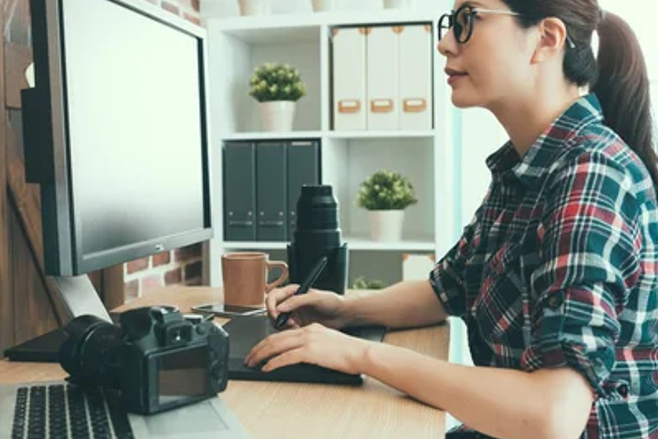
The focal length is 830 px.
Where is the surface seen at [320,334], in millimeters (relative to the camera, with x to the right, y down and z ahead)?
(-11, 149, 1088)

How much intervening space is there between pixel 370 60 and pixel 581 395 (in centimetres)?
195

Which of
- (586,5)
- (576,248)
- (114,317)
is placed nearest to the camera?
(576,248)

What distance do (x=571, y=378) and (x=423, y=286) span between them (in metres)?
0.55

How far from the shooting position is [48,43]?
96 cm

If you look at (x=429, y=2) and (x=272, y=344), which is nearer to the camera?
(x=272, y=344)

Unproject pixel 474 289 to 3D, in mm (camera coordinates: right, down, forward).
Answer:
(235, 113, 1366)

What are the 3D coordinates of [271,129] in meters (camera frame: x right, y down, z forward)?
(-0.20, -0.31, 2.83)

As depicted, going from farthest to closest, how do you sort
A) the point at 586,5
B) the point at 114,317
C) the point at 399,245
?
the point at 399,245
the point at 114,317
the point at 586,5

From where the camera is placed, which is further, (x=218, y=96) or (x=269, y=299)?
(x=218, y=96)

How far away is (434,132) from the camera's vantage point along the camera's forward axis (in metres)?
2.73

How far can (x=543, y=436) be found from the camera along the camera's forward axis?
36.4 inches

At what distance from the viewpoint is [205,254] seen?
2.92 meters

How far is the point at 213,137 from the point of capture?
110 inches

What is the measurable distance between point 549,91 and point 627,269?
0.32 m

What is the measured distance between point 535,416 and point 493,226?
1.22 ft

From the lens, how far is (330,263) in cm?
152

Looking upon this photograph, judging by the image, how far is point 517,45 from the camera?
1.17m

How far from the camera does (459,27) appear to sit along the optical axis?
3.99ft

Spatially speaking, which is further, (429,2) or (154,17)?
(429,2)

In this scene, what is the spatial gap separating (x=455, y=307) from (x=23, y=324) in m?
0.92

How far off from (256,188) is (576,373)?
1.91 metres

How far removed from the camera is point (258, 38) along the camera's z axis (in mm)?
2990
